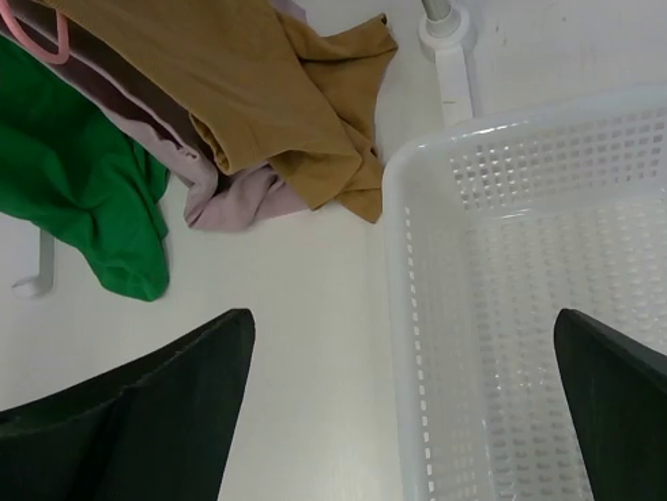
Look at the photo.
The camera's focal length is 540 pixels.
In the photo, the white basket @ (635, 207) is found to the right of the gripper.
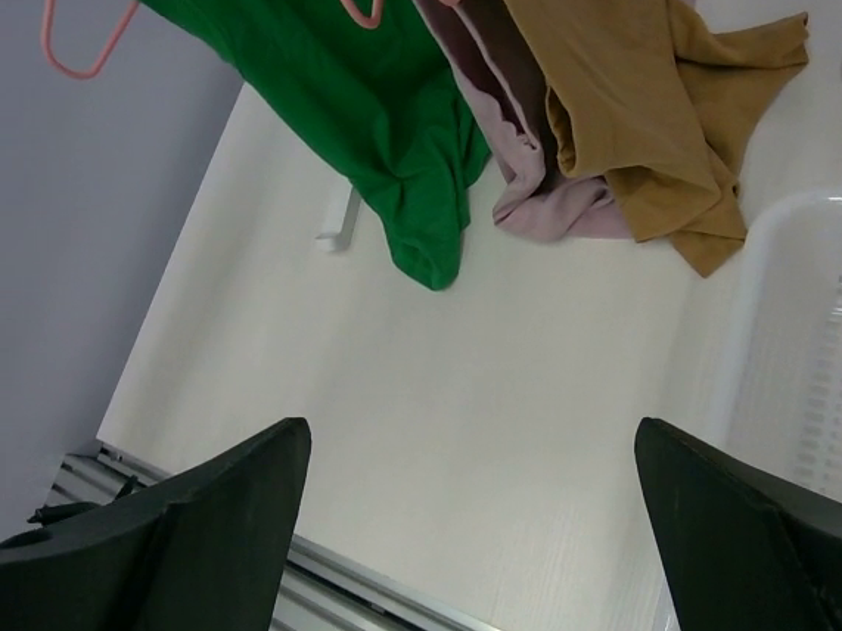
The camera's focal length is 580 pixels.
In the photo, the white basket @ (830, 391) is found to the right of the gripper.
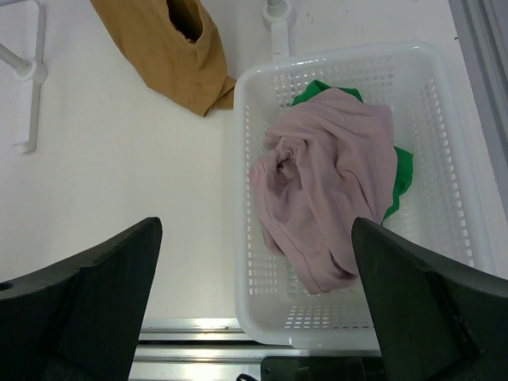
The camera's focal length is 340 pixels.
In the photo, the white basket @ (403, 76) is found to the right of the gripper.
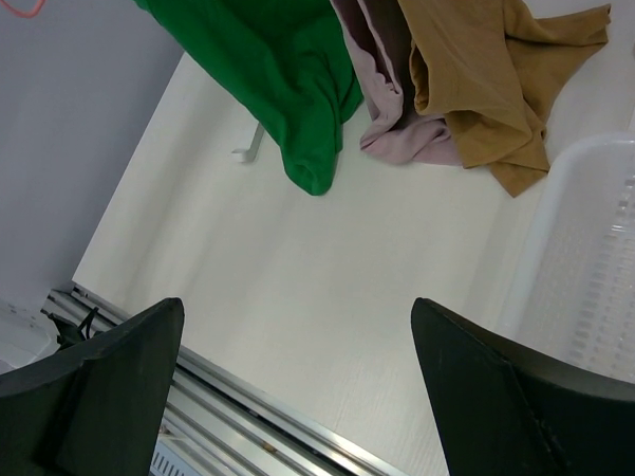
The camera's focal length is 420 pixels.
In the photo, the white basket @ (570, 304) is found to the right of the gripper.
